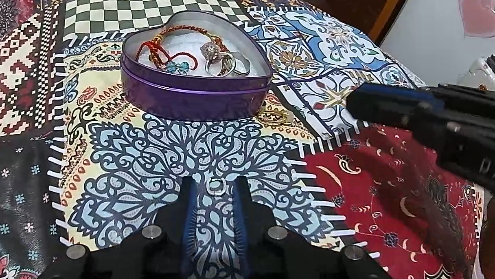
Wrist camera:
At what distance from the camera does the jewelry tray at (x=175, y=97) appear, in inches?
5.7 in.
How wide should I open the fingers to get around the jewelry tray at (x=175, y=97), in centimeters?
9.8 cm.
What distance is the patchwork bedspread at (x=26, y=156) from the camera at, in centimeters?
12.9 cm.
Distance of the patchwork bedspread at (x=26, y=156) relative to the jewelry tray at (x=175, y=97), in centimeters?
10.9 cm.
